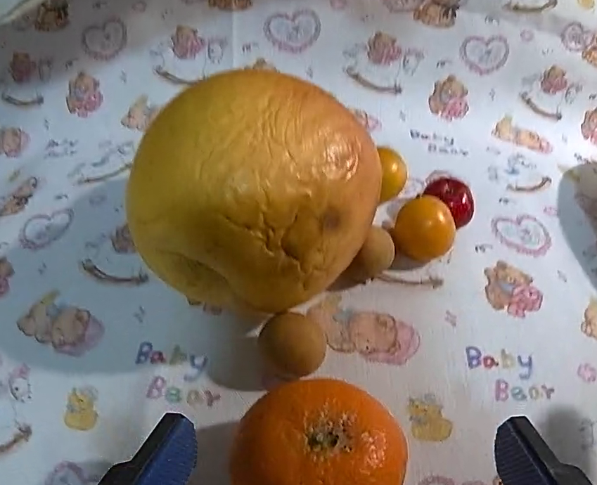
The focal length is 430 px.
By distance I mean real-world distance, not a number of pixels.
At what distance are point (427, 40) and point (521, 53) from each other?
70mm

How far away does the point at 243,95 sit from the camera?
12.1 centimetres

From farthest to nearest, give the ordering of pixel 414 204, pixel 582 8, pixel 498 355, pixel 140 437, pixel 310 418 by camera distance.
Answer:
1. pixel 582 8
2. pixel 414 204
3. pixel 498 355
4. pixel 140 437
5. pixel 310 418

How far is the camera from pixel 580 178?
0.251 metres

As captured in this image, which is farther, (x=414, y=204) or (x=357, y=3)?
(x=357, y=3)

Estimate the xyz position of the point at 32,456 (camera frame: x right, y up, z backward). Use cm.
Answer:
(-10.4, -7.5, -12.6)

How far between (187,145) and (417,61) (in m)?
0.213

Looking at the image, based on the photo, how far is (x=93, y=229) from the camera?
21.2 cm

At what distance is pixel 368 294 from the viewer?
7.07 inches

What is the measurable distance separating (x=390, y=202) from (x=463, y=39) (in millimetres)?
139

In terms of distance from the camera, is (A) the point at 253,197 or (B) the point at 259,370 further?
(B) the point at 259,370

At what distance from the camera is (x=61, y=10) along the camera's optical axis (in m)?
0.239

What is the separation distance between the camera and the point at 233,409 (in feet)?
0.469

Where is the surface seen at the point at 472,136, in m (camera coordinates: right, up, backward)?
(0.119, 0.077, -0.278)

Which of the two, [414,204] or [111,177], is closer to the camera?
[414,204]

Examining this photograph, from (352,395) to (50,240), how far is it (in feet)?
0.606

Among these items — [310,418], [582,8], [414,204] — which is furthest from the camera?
[582,8]

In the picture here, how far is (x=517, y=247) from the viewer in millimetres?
201

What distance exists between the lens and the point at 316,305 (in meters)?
0.176

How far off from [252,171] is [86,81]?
23.6 cm

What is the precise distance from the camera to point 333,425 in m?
0.099

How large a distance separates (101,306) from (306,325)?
0.095 meters

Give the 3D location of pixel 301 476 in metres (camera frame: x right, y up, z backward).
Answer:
(0.000, -0.054, -0.090)
